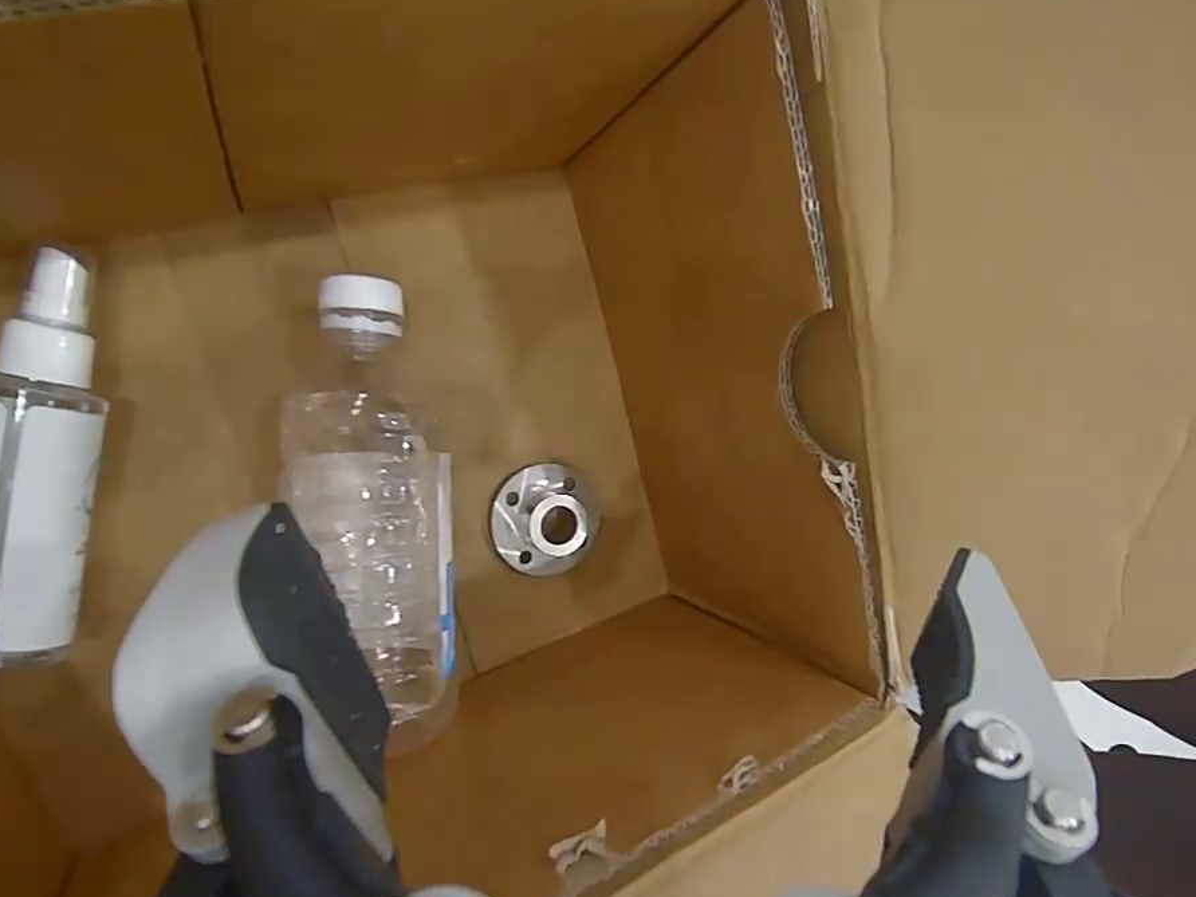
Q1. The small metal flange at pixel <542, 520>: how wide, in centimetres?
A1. About 5.1 centimetres.

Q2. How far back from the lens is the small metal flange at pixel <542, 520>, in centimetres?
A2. About 31.8 centimetres.

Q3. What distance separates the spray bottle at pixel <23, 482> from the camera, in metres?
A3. About 0.195 metres.

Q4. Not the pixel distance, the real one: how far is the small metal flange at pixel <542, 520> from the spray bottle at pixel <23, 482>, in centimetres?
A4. About 19.5 centimetres.

